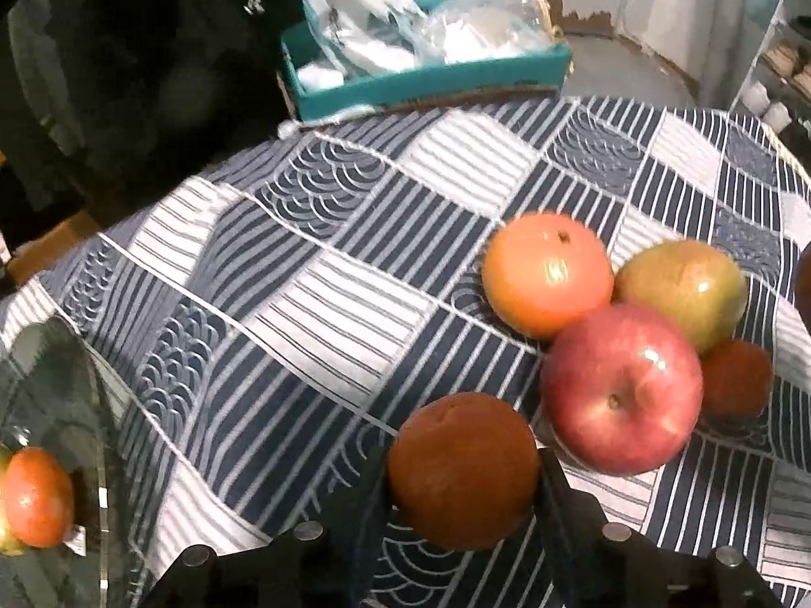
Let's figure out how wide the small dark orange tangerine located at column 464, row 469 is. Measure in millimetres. 41mm.
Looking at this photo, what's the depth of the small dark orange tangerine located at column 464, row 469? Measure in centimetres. 9.7cm.
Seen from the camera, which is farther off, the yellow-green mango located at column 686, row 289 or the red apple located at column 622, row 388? The yellow-green mango.
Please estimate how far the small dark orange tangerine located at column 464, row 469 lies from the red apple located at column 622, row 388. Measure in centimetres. 7.2cm.
